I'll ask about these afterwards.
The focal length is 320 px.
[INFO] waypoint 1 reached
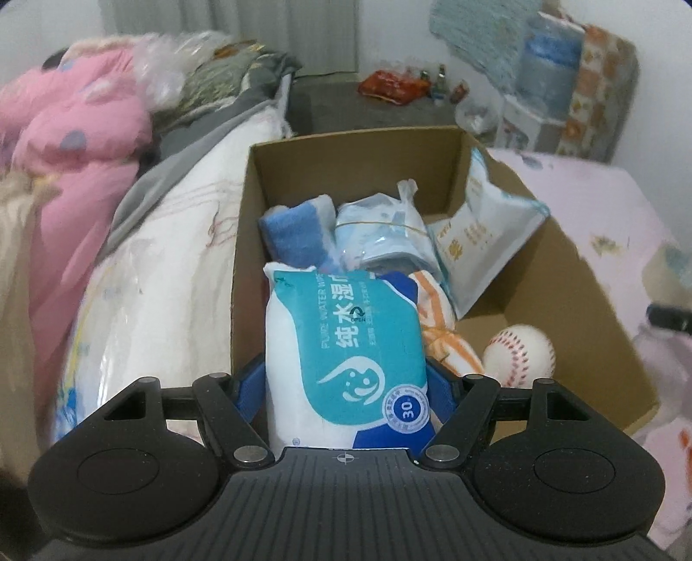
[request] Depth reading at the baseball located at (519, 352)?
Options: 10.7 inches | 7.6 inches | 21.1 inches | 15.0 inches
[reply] 7.6 inches
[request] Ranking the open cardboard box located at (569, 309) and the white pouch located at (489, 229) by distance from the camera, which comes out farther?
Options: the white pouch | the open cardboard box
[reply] the white pouch
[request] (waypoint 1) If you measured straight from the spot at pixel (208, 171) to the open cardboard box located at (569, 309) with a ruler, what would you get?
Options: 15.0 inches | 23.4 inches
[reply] 15.0 inches
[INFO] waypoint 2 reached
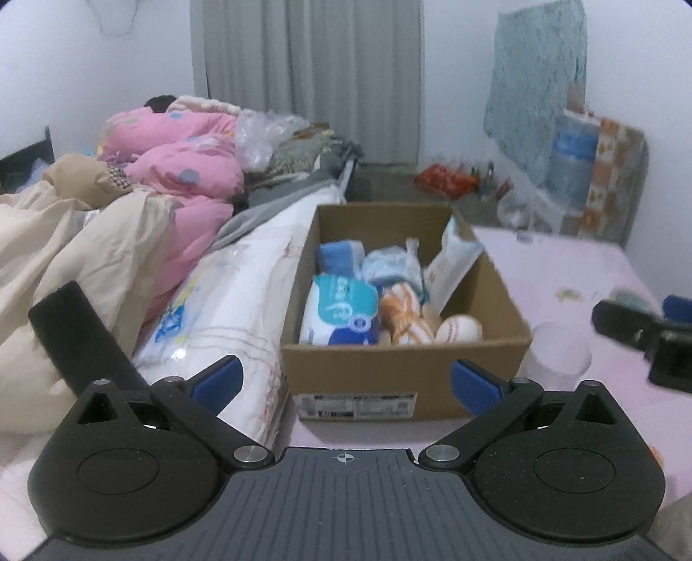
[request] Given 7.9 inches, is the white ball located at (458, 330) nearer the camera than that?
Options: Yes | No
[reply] No
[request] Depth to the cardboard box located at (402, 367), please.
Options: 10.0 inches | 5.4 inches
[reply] 10.0 inches
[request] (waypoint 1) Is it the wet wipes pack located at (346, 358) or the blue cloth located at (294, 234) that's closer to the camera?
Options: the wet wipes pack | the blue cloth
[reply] the wet wipes pack
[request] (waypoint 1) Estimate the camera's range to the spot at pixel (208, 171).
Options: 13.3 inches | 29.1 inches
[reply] 13.3 inches
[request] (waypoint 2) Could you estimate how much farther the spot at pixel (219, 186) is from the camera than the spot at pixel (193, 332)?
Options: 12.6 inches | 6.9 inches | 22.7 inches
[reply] 12.6 inches
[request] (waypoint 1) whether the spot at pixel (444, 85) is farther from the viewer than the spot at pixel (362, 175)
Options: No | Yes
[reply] Yes
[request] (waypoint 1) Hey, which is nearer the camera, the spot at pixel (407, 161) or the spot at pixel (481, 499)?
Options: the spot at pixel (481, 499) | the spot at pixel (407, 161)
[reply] the spot at pixel (481, 499)
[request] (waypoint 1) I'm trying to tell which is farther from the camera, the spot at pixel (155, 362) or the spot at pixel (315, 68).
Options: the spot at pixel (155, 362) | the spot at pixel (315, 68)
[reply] the spot at pixel (315, 68)
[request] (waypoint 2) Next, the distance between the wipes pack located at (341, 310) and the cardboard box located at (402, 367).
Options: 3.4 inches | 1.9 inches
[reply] 3.4 inches
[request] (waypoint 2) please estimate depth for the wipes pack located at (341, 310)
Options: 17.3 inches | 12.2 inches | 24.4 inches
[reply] 12.2 inches
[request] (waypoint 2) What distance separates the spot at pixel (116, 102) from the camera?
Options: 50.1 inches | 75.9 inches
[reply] 75.9 inches
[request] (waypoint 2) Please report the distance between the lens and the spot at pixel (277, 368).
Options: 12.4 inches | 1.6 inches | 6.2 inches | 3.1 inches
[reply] 12.4 inches
